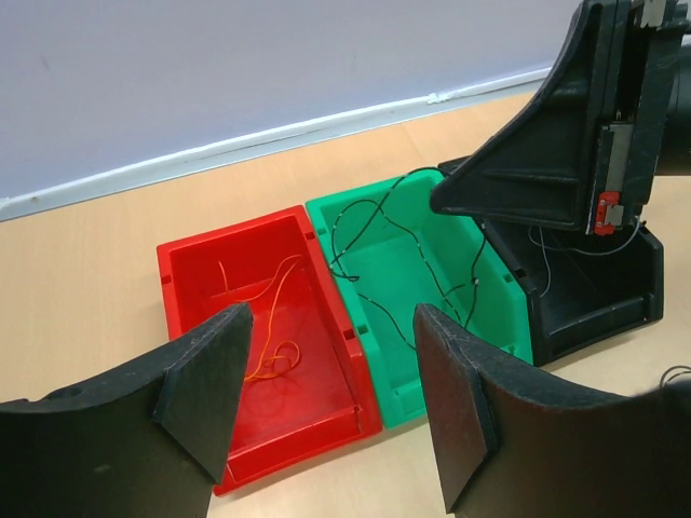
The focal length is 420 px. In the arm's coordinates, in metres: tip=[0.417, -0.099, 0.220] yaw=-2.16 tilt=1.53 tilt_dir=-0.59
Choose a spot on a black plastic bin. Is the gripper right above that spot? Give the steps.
Black plastic bin: at (605, 313)
Spot straight below the gripper: (350, 439)
Error right in the image ≈ 0.196 m
Error up in the image ≈ 0.085 m
Image right, in the arm's axes = (cos(yaw), sin(yaw)) = (cos(-2.16), sin(-2.16)) = (-0.556, -0.831)
Image up, in the arm's axes = (-sin(yaw), cos(yaw)) = (0.831, -0.556)
Move = error right × image right + error up × image up = 0.196 × (-0.556, -0.831) + 0.085 × (0.831, -0.556) = (-0.038, -0.210) m
Goal = tip + move = (0.417, -0.099) + (-0.038, -0.210) = (0.379, -0.309) m
Distance to move = √((-0.038)² + (-0.210)²) = 0.213 m
Lined up (within 0.02 m)? 0.213 ≥ 0.02, so no
